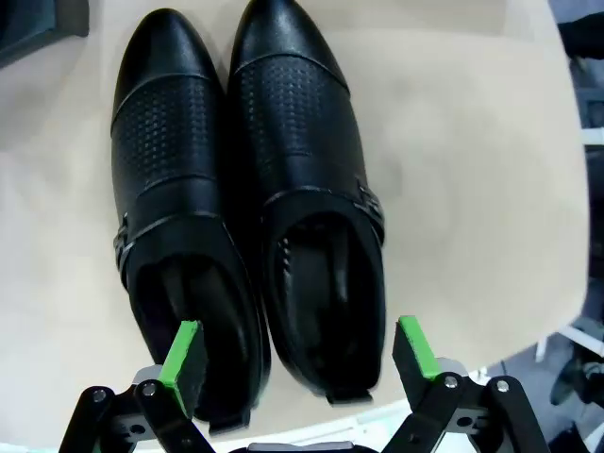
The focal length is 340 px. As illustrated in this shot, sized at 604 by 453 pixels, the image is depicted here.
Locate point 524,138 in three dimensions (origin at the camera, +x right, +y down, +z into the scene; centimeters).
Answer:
(22.5, -9.4, 28.5)

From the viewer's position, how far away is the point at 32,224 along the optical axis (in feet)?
0.715

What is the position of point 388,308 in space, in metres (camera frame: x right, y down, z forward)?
(0.073, 0.065, 0.279)

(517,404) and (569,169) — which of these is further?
(569,169)

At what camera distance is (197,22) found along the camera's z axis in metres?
0.223

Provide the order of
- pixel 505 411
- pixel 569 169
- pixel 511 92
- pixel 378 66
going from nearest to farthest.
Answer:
pixel 505 411
pixel 378 66
pixel 511 92
pixel 569 169

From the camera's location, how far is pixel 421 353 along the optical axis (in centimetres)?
11.0

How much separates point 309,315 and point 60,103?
246 mm

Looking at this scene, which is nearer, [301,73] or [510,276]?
[301,73]

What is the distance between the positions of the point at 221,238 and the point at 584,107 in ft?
5.940

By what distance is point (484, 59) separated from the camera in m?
0.267

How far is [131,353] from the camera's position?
245mm

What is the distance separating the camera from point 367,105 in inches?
10.01

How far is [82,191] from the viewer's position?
22.4 centimetres

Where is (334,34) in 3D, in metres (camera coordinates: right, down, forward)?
(0.026, -0.158, 0.242)

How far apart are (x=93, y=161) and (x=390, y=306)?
26.6 cm

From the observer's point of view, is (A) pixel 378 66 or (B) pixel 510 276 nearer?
(A) pixel 378 66

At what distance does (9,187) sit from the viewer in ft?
0.687

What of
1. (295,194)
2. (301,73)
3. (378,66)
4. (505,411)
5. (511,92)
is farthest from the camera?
(511,92)

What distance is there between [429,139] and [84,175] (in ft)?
0.916

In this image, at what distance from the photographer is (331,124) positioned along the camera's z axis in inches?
7.62

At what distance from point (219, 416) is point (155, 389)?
87mm

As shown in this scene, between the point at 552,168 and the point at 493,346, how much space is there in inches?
8.01
